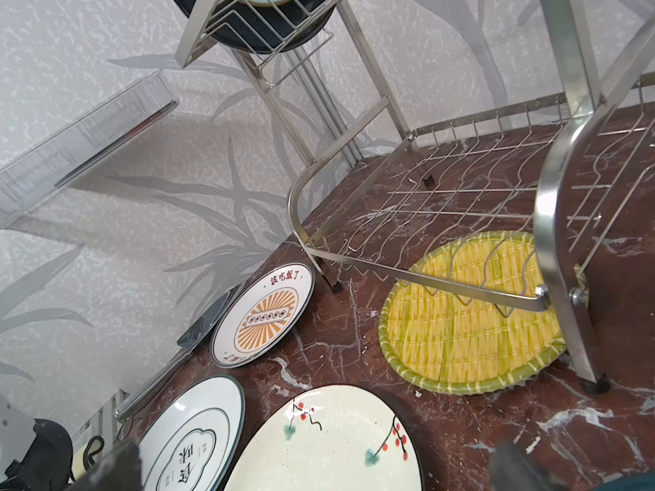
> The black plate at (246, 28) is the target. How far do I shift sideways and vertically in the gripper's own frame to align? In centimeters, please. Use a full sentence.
The sideways and vertical offset from the gripper's axis to the black plate at (246, 28) is 5.6cm to the left and 11.9cm up.
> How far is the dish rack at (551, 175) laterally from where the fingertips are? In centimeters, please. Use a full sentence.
The horizontal offset in the image from the tool tip to the dish rack at (551, 175) is 13.0cm to the right.
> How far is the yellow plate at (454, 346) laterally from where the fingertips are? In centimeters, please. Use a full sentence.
The horizontal offset in the image from the tool tip to the yellow plate at (454, 346) is 13.0cm to the right.
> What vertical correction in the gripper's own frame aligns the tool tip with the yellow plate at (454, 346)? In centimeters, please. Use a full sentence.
For the arm to point straight at the yellow plate at (454, 346), its up/down shift in the end effector's frame is 11.9cm down.
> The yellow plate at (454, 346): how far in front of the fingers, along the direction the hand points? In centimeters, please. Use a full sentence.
The fingertips would draw even with the yellow plate at (454, 346) after a forward move of 18.1cm.
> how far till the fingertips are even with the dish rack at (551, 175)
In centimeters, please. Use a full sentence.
Projected onto the approach axis, the distance from the fingertips to the dish rack at (551, 175) comes to 12.2cm.
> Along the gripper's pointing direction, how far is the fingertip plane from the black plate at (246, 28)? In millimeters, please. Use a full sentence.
In the pointing direction, the distance still to close between the jaws and the black plate at (246, 28) is 319mm.
